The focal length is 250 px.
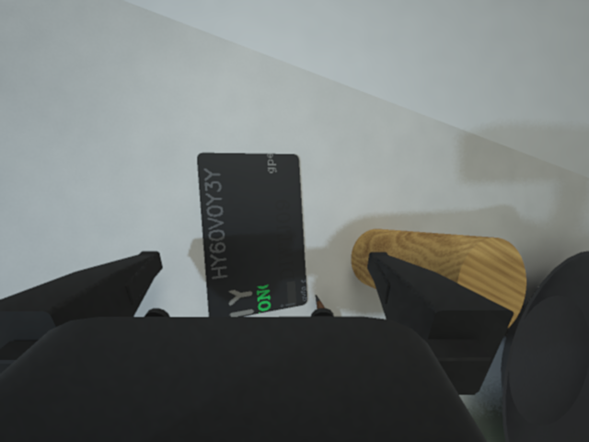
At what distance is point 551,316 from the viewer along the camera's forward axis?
20.9cm

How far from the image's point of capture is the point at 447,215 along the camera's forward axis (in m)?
0.177

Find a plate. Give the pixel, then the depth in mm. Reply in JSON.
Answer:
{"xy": [549, 360], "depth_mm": 210}

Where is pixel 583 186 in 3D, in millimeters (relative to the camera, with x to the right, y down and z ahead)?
(264, -31, 228)

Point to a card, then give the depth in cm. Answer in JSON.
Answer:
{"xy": [252, 232], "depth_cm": 13.3}

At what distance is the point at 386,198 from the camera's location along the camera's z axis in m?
0.160

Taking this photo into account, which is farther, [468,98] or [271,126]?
[468,98]

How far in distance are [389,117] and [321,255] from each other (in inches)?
3.88

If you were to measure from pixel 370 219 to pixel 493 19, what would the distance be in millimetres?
187

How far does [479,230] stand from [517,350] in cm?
10.2

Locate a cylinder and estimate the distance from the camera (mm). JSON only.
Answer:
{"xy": [452, 260], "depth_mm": 92}

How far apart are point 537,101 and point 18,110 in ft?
1.106

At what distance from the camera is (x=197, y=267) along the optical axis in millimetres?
125

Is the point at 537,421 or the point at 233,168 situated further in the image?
the point at 537,421

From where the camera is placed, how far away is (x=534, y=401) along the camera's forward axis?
204 millimetres

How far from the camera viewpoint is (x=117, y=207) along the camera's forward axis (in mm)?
114

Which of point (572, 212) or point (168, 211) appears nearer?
point (168, 211)

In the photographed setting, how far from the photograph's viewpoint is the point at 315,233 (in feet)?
0.476

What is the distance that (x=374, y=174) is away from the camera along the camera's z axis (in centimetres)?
15.7

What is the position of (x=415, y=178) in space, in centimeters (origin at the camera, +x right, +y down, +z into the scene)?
(8.1, -2.9, 16.7)
